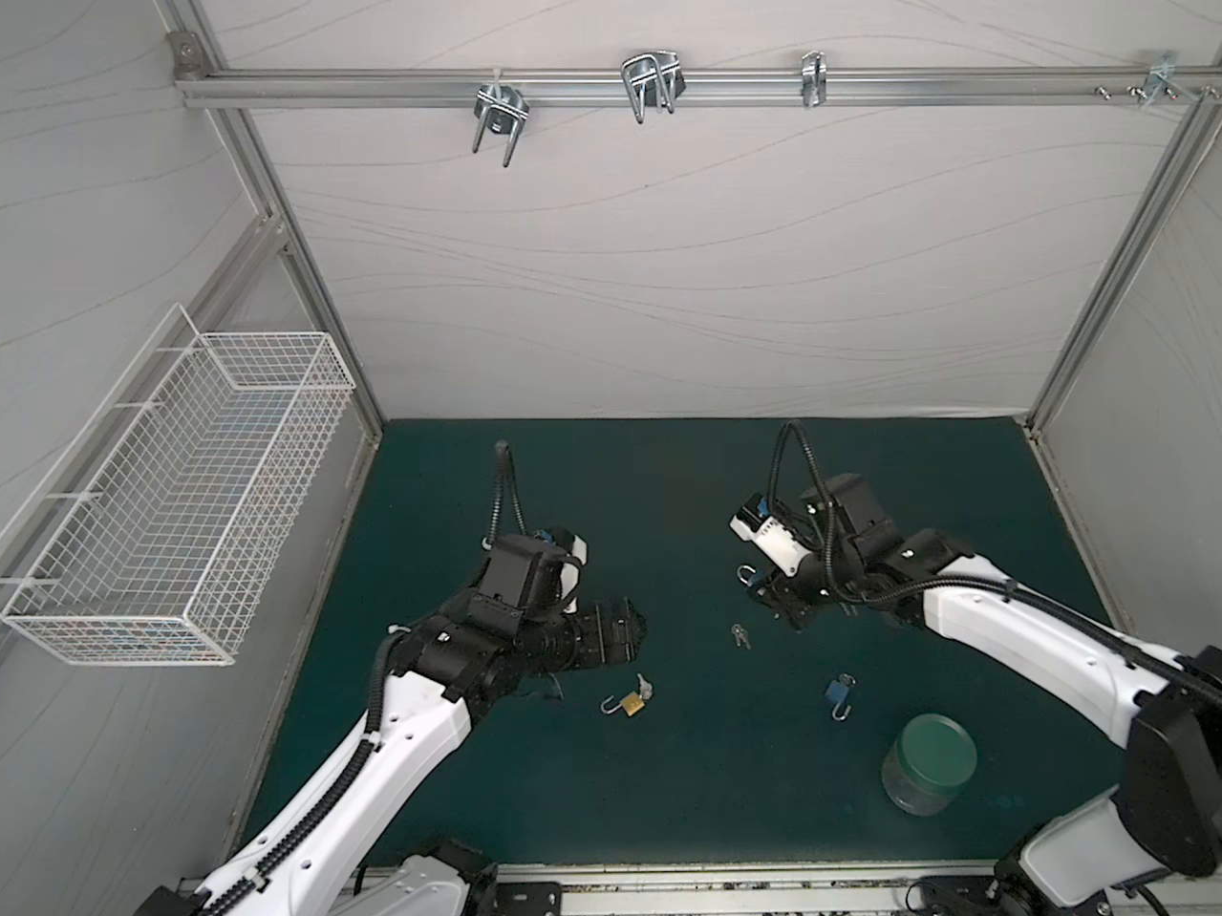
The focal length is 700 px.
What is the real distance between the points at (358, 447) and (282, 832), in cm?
90.4
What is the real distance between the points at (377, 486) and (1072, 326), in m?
1.168
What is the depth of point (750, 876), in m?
0.784
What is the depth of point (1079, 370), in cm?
115.9
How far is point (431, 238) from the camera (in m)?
1.001
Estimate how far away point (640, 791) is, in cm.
85.9
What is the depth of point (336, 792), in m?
0.449
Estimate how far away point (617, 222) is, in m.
0.974
